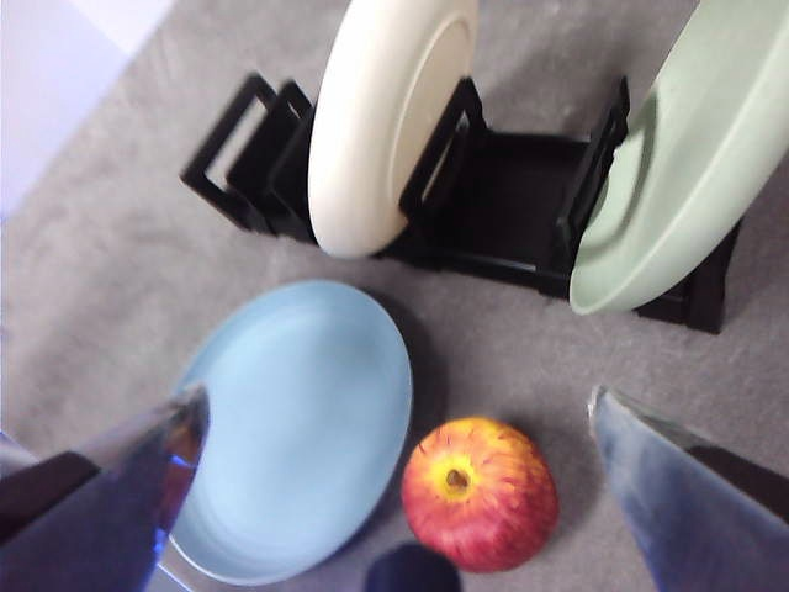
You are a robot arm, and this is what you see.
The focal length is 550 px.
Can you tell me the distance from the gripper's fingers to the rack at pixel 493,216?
28 centimetres
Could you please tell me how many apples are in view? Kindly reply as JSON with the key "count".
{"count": 1}
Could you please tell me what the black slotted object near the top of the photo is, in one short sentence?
It is a dish rack.
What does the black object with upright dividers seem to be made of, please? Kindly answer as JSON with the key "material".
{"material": "plastic"}
